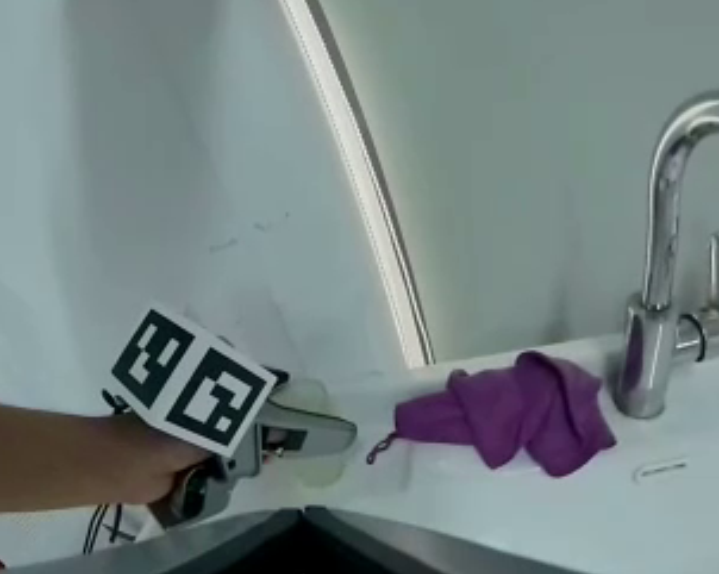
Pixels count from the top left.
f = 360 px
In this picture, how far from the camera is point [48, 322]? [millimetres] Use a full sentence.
Point [48, 322] sits 542 mm from the camera.

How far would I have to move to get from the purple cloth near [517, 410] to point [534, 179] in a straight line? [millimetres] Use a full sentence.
As the crow flies, the purple cloth near [517, 410] to point [534, 179] is 295 mm.

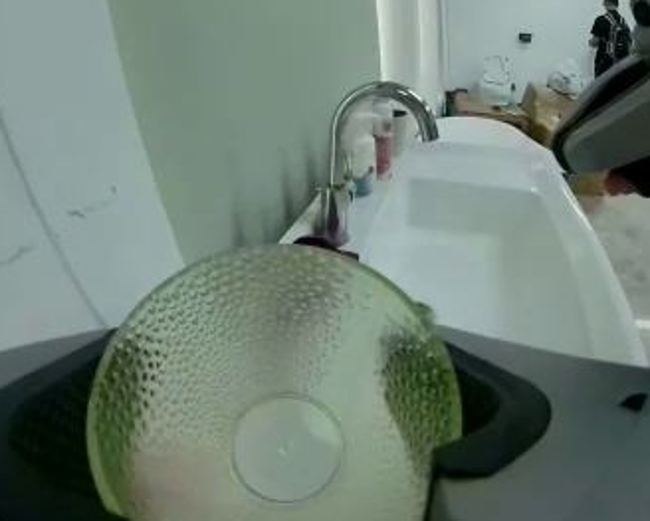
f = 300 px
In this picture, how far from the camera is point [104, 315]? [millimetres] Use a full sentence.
Point [104, 315] sits 218 mm from the camera.

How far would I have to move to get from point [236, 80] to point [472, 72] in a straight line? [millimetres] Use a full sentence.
As the crow flies, point [236, 80] to point [472, 72] is 3764 mm.

